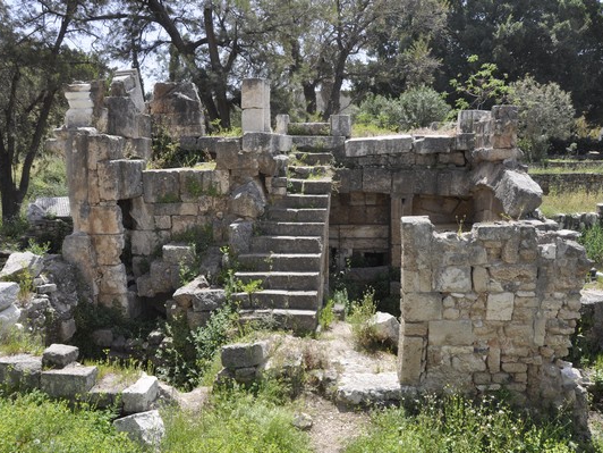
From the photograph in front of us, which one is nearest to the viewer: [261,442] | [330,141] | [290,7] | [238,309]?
[261,442]

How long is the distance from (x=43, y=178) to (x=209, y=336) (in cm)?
1643

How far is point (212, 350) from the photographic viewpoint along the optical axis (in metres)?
7.03

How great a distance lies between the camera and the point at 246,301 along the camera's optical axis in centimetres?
747

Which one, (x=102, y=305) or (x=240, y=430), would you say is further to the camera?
(x=102, y=305)

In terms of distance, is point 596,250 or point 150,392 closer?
point 150,392

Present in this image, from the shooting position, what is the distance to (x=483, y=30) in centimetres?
3188

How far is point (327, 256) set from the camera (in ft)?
32.5

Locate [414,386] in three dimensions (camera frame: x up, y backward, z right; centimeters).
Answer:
(-173, -585, 122)

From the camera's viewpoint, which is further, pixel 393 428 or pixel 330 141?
pixel 330 141

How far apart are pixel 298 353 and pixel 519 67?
101 feet

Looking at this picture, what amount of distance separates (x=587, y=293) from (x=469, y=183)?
9.41 ft

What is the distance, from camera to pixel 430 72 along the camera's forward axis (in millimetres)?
24935

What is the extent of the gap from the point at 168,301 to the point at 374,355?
3.19m

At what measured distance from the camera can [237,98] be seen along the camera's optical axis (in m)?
20.3

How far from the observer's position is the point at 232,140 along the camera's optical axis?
8.98 metres

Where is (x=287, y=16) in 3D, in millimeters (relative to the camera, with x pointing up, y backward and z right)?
(7834, -20177, -528)

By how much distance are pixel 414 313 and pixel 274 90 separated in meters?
16.6

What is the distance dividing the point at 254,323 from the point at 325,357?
113cm

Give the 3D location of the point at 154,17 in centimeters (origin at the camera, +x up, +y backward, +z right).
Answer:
(771, -2000, -542)

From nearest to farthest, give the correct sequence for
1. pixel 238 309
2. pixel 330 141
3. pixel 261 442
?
pixel 261 442
pixel 238 309
pixel 330 141

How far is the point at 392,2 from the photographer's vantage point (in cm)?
2262

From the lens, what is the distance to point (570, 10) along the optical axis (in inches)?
1293
